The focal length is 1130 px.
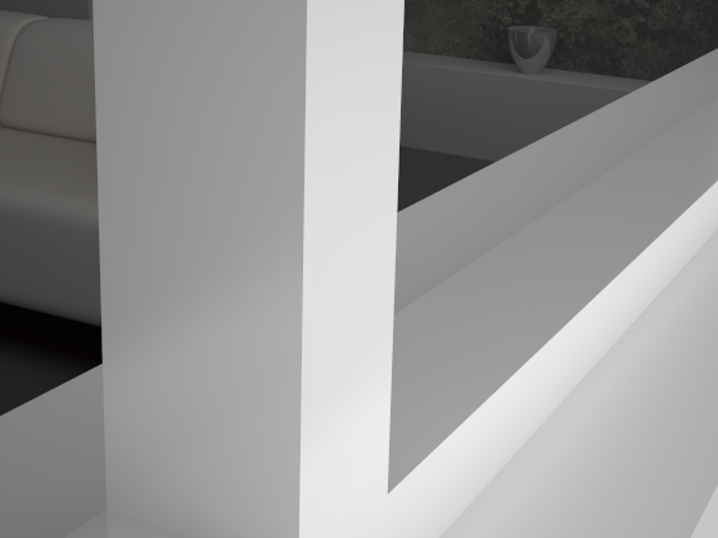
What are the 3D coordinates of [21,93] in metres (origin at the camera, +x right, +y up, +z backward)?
(-1.07, 0.56, -3.64)

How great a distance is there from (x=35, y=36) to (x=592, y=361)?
10.3 feet

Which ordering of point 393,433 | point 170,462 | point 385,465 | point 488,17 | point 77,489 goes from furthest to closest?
point 488,17
point 77,489
point 393,433
point 385,465
point 170,462

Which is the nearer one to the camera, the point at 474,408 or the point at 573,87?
the point at 474,408

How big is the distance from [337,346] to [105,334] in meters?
0.11

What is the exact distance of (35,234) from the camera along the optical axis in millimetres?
2966

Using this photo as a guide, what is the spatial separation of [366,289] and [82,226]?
8.08 feet

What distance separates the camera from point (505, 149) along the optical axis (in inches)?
191

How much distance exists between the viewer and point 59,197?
9.69 ft

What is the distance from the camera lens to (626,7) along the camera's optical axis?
15.3 feet

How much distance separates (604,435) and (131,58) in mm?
436

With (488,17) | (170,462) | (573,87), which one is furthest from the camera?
(488,17)

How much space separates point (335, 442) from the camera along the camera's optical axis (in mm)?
527

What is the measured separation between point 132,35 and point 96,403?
1.26 feet

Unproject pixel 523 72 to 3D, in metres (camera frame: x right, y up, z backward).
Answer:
(0.71, 0.85, -4.80)

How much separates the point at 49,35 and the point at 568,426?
3177 millimetres

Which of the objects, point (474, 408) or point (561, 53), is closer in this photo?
point (474, 408)

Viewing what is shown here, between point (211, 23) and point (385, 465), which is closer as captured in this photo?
point (211, 23)

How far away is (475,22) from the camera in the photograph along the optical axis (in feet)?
16.6

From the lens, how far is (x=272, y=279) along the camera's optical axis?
0.48 metres

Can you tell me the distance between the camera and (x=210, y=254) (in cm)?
50

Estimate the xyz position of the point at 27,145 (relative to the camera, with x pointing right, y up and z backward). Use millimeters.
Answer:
(-996, 375, -3467)

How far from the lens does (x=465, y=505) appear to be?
0.69m
